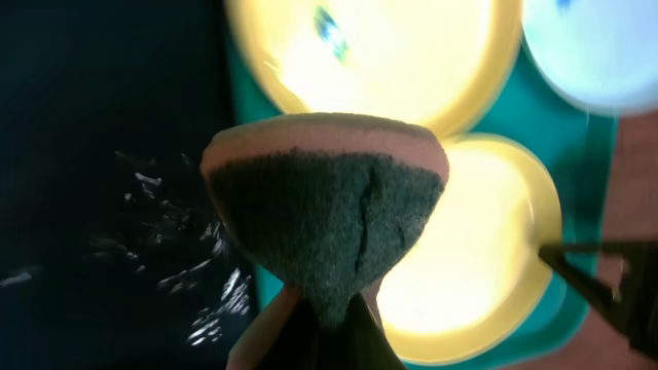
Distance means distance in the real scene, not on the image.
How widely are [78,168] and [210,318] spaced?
131mm

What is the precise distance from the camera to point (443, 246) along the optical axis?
0.28 m

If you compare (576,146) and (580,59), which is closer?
(580,59)

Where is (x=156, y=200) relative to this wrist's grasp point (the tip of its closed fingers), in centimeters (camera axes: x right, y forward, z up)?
(-11.1, 11.9, 2.4)

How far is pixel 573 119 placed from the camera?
286 mm

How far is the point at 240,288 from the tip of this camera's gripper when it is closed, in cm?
16.4

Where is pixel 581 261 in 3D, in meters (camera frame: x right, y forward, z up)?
(0.234, 0.307, -0.070)

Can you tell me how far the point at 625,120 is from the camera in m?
0.30

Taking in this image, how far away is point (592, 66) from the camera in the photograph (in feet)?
0.88

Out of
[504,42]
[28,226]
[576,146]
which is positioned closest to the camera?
[28,226]

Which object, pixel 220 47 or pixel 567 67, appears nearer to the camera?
pixel 220 47

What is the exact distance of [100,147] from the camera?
0.20 m

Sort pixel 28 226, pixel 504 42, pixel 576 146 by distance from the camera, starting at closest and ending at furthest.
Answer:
1. pixel 28 226
2. pixel 504 42
3. pixel 576 146

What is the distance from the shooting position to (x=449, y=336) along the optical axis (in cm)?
30.3

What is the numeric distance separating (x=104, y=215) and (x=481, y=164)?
0.902ft

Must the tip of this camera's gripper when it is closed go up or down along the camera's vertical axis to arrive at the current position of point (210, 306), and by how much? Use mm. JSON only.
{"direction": "down", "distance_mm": 53}

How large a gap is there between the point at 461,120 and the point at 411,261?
118 millimetres

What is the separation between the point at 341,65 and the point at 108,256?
0.20 meters

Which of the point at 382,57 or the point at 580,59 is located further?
the point at 580,59

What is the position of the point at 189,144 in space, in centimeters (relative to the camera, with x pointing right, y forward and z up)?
(-8.9, 21.1, 2.6)

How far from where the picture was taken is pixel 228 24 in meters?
0.20

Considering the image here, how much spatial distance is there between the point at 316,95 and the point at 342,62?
29mm

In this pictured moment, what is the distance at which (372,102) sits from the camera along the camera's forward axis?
0.767ft

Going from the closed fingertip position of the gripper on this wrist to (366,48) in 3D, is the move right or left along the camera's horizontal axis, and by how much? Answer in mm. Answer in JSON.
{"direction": "right", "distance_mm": 26}

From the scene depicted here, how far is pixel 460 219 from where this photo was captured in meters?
0.28

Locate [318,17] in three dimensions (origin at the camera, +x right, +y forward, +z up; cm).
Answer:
(-0.7, 21.2, 10.7)

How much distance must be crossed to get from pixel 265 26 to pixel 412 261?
0.20 meters
